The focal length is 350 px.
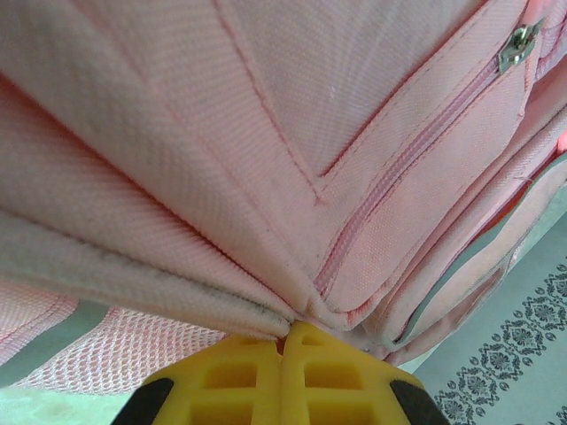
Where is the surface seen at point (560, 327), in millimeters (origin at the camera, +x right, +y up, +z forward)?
(490, -194, 598)

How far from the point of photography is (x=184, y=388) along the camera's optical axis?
2.42 inches

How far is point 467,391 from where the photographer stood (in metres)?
0.610

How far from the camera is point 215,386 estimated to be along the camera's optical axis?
72mm

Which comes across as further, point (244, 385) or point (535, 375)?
point (535, 375)

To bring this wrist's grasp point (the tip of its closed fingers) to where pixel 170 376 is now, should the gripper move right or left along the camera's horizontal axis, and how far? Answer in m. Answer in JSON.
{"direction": "left", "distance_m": 0.021}

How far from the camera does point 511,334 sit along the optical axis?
0.623 m

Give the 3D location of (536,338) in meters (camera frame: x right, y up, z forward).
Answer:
(0.454, -0.216, 0.604)

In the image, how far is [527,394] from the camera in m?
0.572

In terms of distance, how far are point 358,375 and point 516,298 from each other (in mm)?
734

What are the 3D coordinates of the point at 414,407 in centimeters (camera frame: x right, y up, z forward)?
(2.2, -3.1, 5.6)

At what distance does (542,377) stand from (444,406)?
6.53 inches

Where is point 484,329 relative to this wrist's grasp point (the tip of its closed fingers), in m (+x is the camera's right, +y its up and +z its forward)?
(0.385, -0.180, 0.551)

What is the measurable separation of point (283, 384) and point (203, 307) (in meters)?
0.022

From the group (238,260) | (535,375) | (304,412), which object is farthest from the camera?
(535,375)

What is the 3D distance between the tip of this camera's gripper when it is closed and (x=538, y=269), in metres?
0.750

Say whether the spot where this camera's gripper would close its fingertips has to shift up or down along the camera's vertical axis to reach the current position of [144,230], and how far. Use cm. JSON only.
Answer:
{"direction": "up", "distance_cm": 3.1}

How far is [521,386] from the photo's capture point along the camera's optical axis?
58.1 centimetres

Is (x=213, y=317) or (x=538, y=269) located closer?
(x=213, y=317)

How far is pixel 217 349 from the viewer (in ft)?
0.250

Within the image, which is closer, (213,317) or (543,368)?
(213,317)

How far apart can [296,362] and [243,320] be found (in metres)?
0.015

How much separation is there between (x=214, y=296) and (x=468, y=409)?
0.702m

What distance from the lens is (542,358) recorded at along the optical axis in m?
0.587

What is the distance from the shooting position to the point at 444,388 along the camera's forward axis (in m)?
0.627

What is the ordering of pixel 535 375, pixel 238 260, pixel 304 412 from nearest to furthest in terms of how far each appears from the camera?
1. pixel 304 412
2. pixel 238 260
3. pixel 535 375
